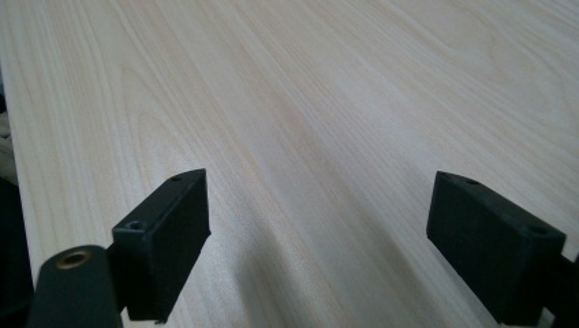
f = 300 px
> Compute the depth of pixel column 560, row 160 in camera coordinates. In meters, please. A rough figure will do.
0.13 m
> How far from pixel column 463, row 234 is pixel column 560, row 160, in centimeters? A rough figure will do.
9 cm
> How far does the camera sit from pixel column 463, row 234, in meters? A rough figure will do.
0.08 m
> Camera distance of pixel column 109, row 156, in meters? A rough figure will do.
0.15 m
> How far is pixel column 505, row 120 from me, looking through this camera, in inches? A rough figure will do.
5 in
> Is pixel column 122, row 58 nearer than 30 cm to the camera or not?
Yes
